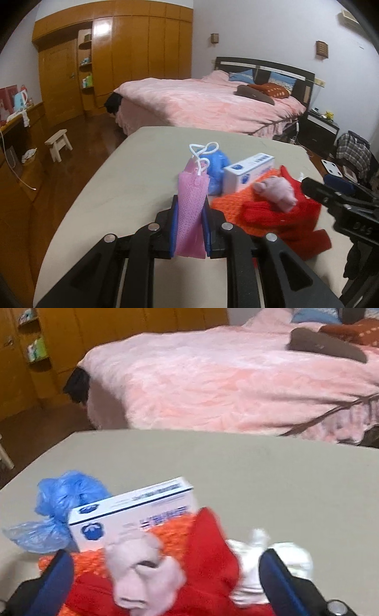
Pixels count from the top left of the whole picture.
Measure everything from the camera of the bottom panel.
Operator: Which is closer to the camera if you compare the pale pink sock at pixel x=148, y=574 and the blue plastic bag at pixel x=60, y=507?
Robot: Looks like the pale pink sock.
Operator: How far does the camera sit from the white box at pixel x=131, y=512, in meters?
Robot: I'd estimate 0.203m.
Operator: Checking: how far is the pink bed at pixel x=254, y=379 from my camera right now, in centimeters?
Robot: Somewhere near 65.1cm.
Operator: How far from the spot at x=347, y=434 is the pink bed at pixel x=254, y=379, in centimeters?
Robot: Around 39.9cm.
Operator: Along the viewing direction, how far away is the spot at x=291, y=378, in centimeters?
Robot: About 67.4cm.
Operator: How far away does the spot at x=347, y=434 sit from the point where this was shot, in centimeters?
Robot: It's 78.7cm away.
